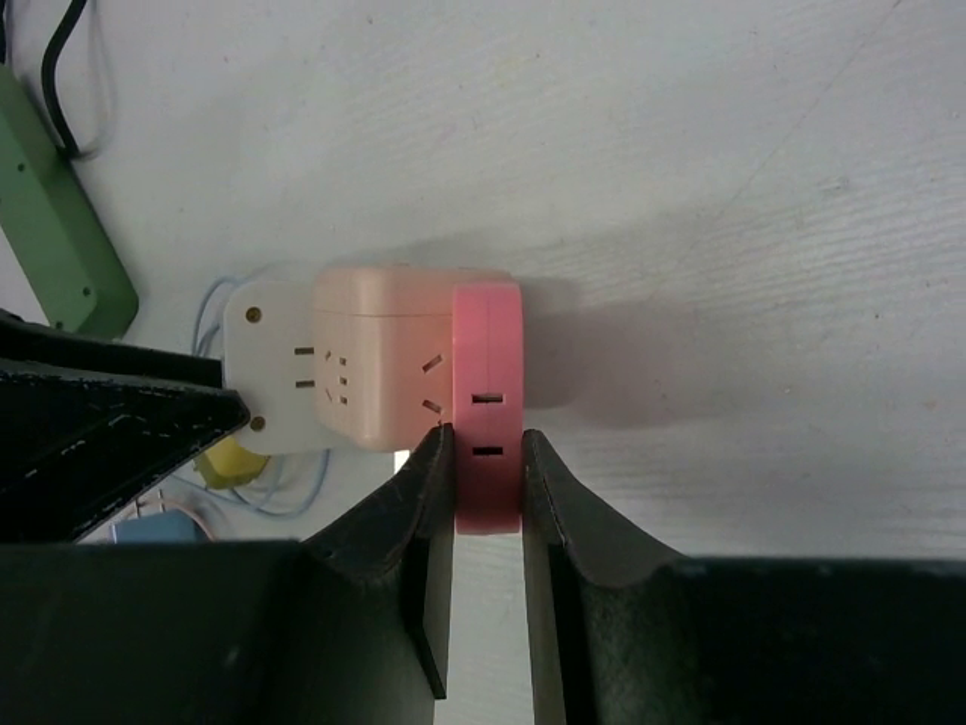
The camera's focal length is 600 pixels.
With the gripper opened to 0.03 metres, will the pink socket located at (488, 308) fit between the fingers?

Yes.

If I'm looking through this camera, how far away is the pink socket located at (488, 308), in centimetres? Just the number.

14.6

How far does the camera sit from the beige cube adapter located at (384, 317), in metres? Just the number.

0.174

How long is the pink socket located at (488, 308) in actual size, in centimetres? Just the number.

6.2

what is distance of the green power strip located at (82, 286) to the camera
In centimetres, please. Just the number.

35.7

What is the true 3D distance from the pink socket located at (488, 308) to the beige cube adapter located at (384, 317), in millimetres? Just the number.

42

